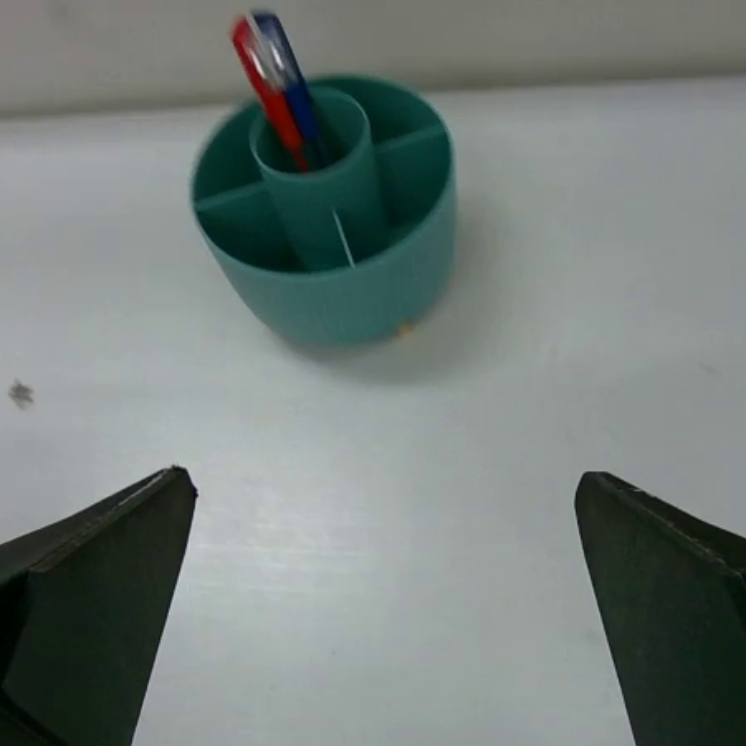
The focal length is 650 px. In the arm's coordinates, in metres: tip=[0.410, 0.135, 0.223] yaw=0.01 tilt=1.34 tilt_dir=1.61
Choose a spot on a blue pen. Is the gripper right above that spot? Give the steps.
Blue pen: pixel (298, 98)
Spot straight below the gripper: (439, 625)
Gap right in the picture ≈ -0.056 m
Gap up in the picture ≈ 0.247 m
Picture right, in the arm's axes = (cos(yaw), sin(yaw)) = (cos(0.01), sin(0.01)) = (1.000, 0.010)
Picture up, in the arm's axes = (-sin(yaw), cos(yaw)) = (-0.010, 1.000)
Move = gap right × picture right + gap up × picture up = -0.056 × (1.000, 0.010) + 0.247 × (-0.010, 1.000) = (-0.058, 0.246) m
Goal = tip + move = (0.410, 0.135) + (-0.058, 0.246) = (0.352, 0.381) m
Distance to move = √((-0.058)² + 0.246²) = 0.253 m
Lined up (within 0.02 m)? 0.253 ≥ 0.02, so no
